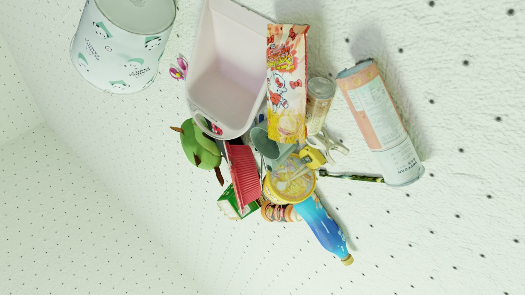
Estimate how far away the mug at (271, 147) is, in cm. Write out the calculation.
Opposite edges: (254, 126), (285, 159)
True span ≈ 9.9 cm
Span in pixels = sqrt((285 - 254)^2 + (159 - 126)^2) = 45 px
Focal length ≈ 380 px
Distance from the camera = focal length * true span / span in pixels = 380 * 9.9 / 45 = 83.6 cm
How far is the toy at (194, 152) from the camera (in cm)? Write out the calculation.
Opposite edges: (185, 120), (222, 186)
True span ≈ 21.7 cm
Span in pixels = sqrt((222 - 185)^2 + (186 - 120)^2) = 76 px
Distance from the camera = focal length * true span / span in pixels = 380 * 21.7 / 76 = 108.5 cm
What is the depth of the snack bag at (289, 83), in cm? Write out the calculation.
Opposite edges: (287, 24), (285, 143)
True span ≈ 21.4 cm
Span in pixels = sqrt((287 - 285)^2 + (143 - 24)^2) = 119 px
Distance from the camera = focal length * true span / span in pixels = 380 * 21.4 / 119 = 68.3 cm
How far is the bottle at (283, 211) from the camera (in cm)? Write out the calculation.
Opposite edges: (260, 210), (302, 218)
True span ≈ 12.1 cm
Span in pixels = sqrt((302 - 260)^2 + (218 - 210)^2) = 43 px
Distance from the camera = focal length * true span / span in pixels = 380 * 12.1 / 43 = 106.9 cm
